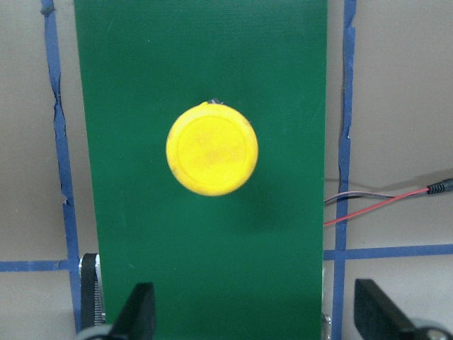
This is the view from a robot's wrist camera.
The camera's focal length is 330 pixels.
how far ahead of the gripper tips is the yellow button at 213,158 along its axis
0.5cm.

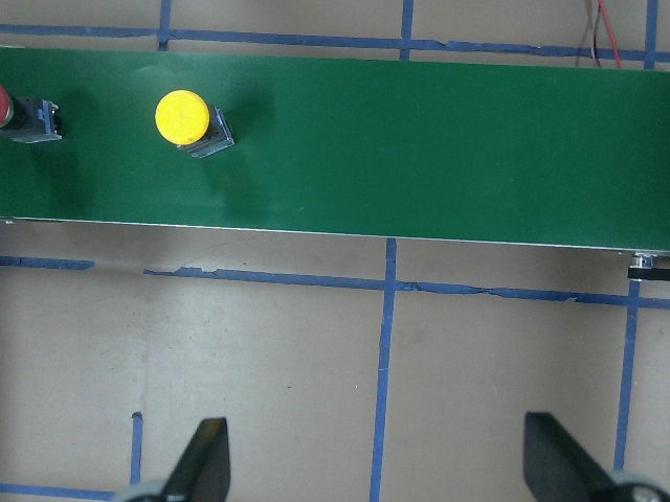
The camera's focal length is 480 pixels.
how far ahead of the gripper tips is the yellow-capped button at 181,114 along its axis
20.5cm.

